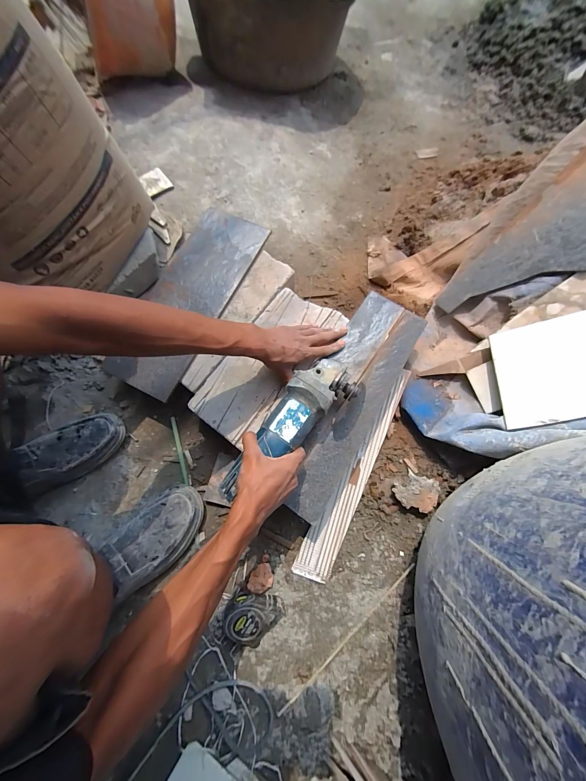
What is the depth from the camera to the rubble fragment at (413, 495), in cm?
50.3
